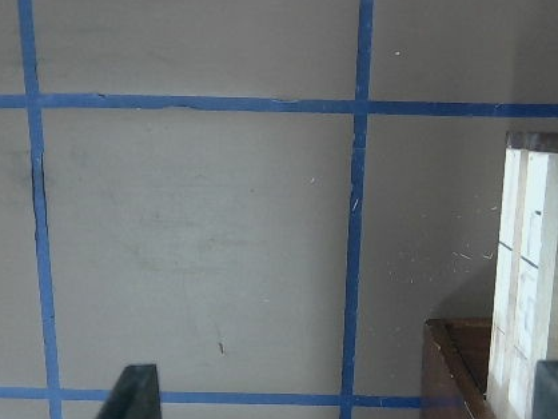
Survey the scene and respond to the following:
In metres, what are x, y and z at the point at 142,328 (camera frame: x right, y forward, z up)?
(-0.108, 0.497, -0.095)

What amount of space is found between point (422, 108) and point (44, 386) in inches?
14.58

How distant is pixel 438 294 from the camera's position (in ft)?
1.577

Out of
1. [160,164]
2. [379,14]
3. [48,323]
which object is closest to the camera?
[379,14]

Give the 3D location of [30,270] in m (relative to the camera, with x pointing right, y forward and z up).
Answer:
(-0.192, 0.490, -0.047)

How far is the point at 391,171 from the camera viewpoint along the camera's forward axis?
1.515 feet

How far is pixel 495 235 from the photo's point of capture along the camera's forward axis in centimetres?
46.9

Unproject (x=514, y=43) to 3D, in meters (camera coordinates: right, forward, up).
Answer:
(0.167, 0.438, 0.118)

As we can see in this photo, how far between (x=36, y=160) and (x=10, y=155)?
0.065 feet

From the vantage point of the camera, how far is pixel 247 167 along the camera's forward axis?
1.527 feet

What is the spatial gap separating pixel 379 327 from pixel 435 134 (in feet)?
0.514

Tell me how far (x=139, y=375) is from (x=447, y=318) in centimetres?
38.4

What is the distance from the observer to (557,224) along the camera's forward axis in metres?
0.295

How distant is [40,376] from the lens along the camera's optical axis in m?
0.509

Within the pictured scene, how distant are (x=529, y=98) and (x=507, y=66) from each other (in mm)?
28

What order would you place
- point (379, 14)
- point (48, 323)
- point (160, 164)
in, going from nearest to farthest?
point (379, 14) < point (160, 164) < point (48, 323)

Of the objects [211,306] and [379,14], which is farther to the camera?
[211,306]

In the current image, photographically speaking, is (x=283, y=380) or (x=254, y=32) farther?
(x=283, y=380)

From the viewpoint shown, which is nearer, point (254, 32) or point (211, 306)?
point (254, 32)

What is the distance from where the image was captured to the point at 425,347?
1.587 ft

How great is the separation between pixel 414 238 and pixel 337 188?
0.071 meters

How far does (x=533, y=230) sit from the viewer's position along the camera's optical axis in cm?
30.7

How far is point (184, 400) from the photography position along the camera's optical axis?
51.0 cm
